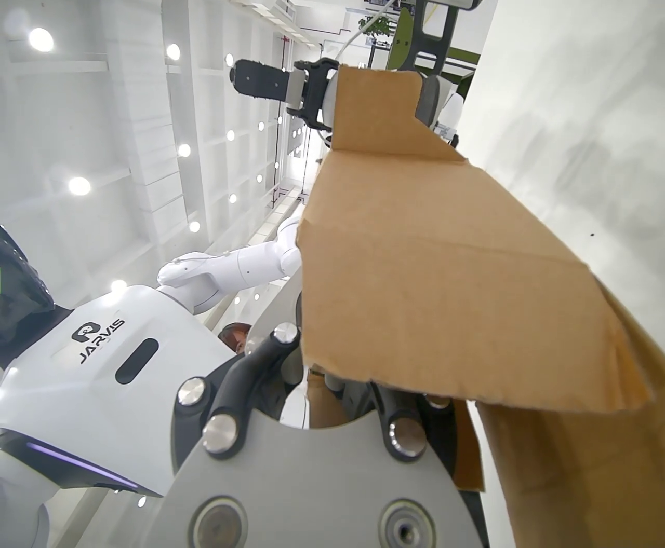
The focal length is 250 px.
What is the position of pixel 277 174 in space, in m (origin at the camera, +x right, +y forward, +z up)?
(-1.427, 6.681, 2.418)

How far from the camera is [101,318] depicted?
13.33 inches

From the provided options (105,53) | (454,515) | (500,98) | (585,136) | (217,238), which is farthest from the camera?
(217,238)

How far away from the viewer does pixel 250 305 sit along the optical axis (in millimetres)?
5769

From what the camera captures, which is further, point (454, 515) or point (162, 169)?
point (162, 169)

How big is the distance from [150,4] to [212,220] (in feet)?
11.418

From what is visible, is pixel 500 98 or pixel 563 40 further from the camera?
pixel 500 98

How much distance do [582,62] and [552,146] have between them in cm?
8.1

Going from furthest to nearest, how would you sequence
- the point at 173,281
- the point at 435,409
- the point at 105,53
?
the point at 105,53 → the point at 173,281 → the point at 435,409

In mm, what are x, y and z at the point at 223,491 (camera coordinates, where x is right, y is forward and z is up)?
(-21, 47, -46)

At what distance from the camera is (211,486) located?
0.047 m

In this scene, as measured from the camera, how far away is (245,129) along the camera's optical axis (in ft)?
17.755

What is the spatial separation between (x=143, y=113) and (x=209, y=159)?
4.274ft

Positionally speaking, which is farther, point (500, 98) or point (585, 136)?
point (500, 98)

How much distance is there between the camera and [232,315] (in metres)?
5.297

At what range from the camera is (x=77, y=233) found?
3221mm

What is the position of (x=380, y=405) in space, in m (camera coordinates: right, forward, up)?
(0.013, 0.064, -0.037)

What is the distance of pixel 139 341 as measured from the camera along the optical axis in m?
0.340

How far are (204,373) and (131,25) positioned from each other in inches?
198.68

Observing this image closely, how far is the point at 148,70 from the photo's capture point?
3.440 m

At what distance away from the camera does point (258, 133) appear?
19.192 feet

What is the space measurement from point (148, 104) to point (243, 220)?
9.606ft

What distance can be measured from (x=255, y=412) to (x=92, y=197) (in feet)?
15.652
